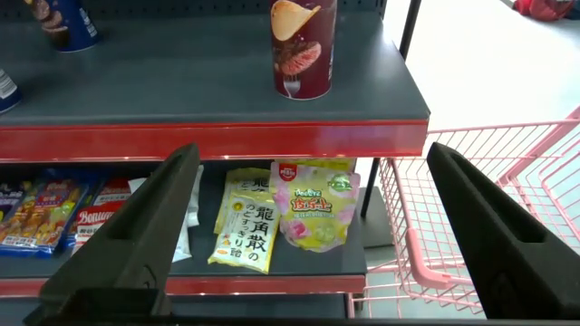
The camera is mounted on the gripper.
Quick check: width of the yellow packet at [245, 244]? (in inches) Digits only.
4.6

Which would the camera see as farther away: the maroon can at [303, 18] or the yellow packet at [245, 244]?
yellow packet

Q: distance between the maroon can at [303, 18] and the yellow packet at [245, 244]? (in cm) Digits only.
49.7

